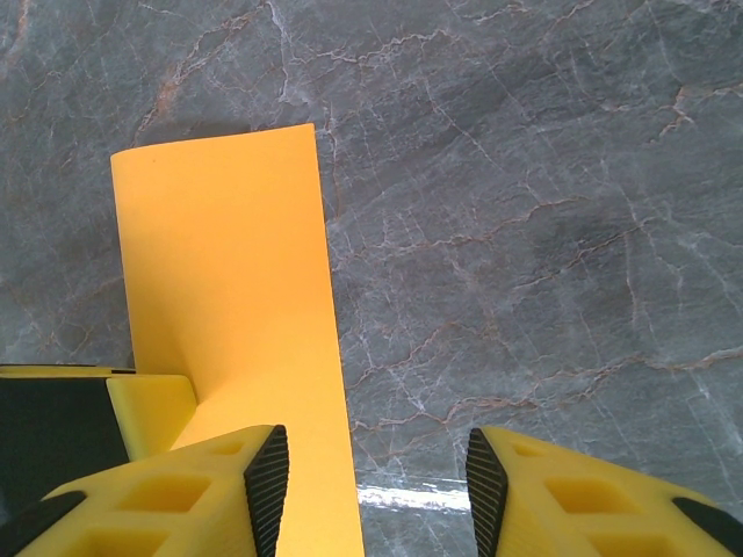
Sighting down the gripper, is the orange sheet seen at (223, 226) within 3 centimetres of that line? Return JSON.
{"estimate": false}
